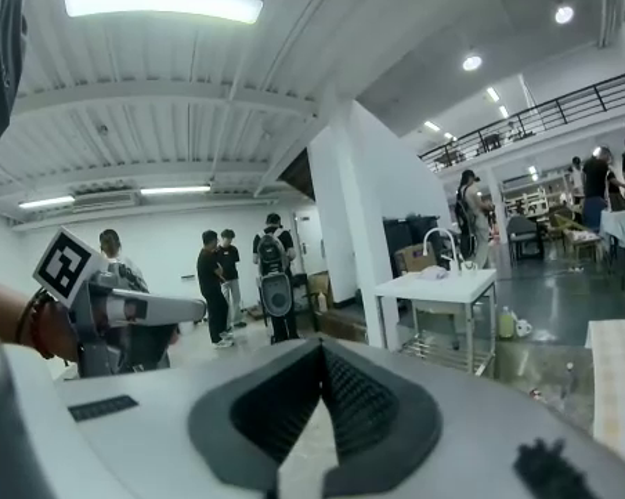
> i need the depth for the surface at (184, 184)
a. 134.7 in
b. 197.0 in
a
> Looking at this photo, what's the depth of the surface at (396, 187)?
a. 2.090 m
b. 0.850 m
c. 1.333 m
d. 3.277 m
d
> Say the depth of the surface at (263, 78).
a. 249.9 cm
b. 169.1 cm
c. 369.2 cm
b
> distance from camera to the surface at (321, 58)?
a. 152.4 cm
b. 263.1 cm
a
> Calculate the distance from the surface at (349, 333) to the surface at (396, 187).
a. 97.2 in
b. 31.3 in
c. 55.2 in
a
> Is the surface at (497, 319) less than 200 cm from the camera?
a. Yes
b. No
a
